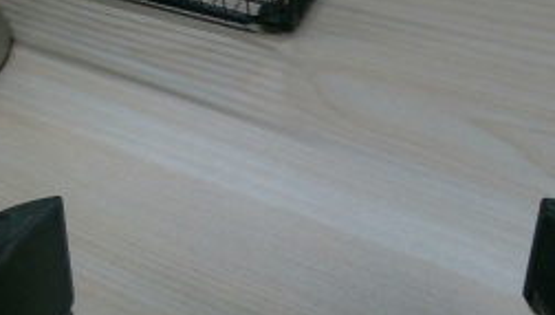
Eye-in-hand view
Work out whether point (153,69) or point (170,214) is the more distant one.
Answer: Point (153,69).
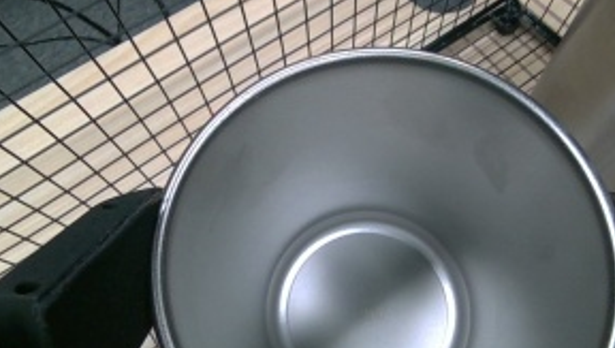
Work out whether point (259,41) or point (114,312) is the more distant one.
Answer: Point (259,41).
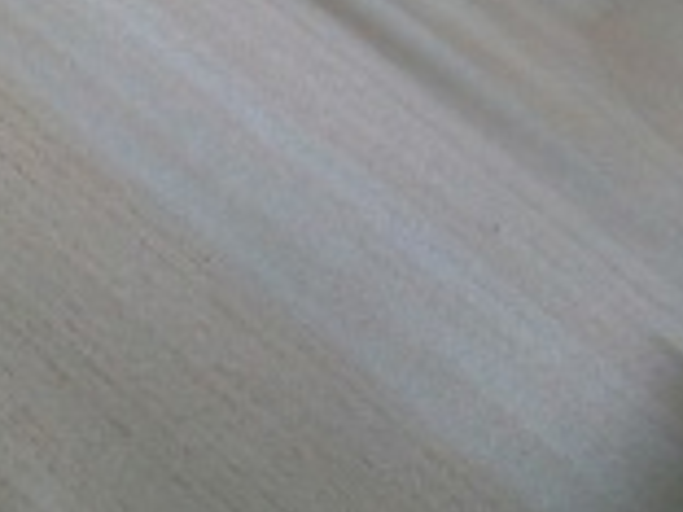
Work out whether point (10,439) or point (672,85) is the more distant one.
Answer: Point (672,85).
